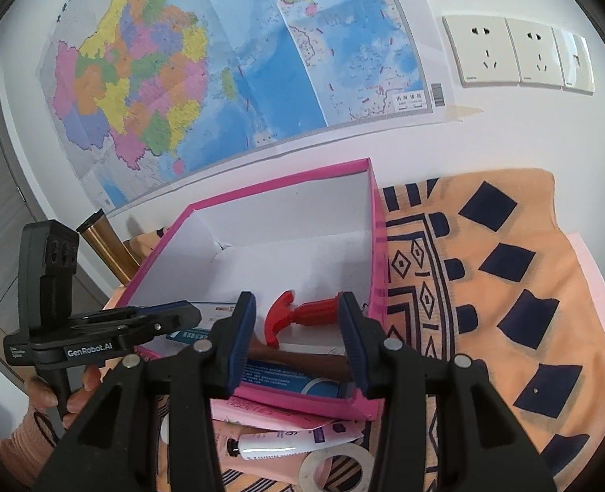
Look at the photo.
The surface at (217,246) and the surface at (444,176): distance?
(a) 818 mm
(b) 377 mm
(b) 377 mm
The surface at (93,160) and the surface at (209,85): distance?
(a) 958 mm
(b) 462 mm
(b) 462 mm
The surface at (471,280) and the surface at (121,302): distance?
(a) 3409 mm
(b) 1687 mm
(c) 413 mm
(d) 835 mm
(c) 413 mm
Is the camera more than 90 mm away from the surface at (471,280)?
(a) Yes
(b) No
(a) Yes
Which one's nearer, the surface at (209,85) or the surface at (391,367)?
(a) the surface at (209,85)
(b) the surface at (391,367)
(b) the surface at (391,367)
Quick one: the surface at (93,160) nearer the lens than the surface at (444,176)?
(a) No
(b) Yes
(a) No
